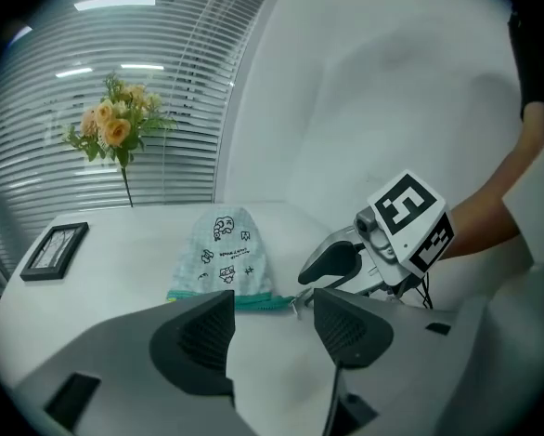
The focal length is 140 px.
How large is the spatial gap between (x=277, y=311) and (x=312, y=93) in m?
0.666

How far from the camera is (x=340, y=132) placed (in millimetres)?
389

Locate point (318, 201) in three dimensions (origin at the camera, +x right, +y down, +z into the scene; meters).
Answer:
(0.168, -0.061, 0.485)

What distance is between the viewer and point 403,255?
90 mm

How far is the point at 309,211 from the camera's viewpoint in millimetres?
520

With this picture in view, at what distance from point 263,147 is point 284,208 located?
0.767 ft

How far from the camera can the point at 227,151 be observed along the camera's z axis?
0.400 meters

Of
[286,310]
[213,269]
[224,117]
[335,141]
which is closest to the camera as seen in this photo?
[286,310]

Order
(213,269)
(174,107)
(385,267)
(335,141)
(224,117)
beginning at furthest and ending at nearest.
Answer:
1. (335,141)
2. (224,117)
3. (174,107)
4. (213,269)
5. (385,267)

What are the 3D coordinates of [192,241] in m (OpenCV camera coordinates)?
(-0.137, 0.039, 0.223)

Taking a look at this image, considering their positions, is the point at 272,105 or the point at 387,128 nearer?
the point at 387,128

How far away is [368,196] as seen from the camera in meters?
0.350

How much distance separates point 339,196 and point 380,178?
13.6 cm

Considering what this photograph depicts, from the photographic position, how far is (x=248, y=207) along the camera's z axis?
18.40 inches

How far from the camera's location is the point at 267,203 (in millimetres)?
539

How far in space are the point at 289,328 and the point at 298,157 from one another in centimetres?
55.2

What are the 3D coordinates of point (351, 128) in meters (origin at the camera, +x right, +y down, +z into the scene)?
(0.244, -0.282, 0.358)

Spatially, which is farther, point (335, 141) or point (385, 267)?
point (335, 141)

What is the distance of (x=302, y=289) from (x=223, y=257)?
0.143 meters

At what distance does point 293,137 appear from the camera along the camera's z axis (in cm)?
48.2

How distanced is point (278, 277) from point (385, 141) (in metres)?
0.438

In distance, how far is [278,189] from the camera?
22.37 inches
